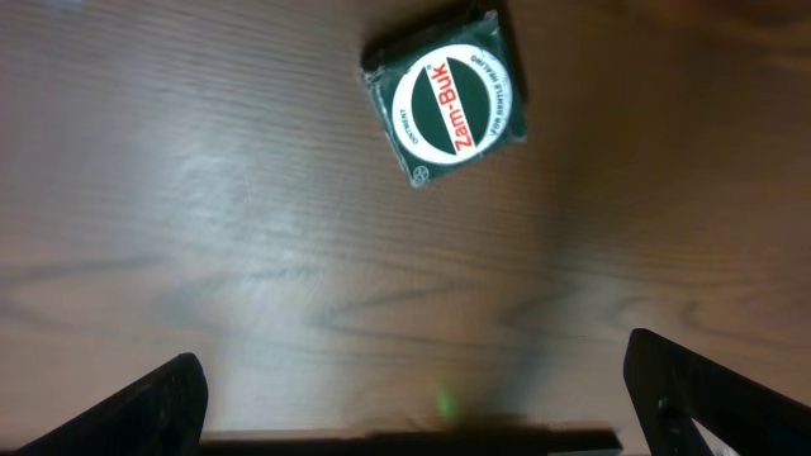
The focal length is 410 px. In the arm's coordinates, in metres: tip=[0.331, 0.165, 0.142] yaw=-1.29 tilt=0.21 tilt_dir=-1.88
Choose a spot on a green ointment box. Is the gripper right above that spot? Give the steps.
Green ointment box: pixel (440, 76)
Where the gripper would land: (354, 149)
Gap right in the image ≈ 0.037 m
Gap up in the image ≈ 0.041 m
Image right, in the arm's axes = (cos(yaw), sin(yaw)) = (cos(-1.29), sin(-1.29)) = (0.277, -0.961)
Image up, in the arm's axes = (-sin(yaw), cos(yaw)) = (0.961, 0.277)
Move = gap right * image right + gap up * image up = 0.037 * (0.277, -0.961) + 0.041 * (0.961, 0.277) = (0.050, -0.024) m
Goal = tip + move = (0.331, 0.165) + (0.050, -0.024) = (0.381, 0.141) m
Length of the move = sqrt(0.050^2 + (-0.024)^2) = 0.055 m
Lined up (within 0.02 m)? 0.055 >= 0.02, so no
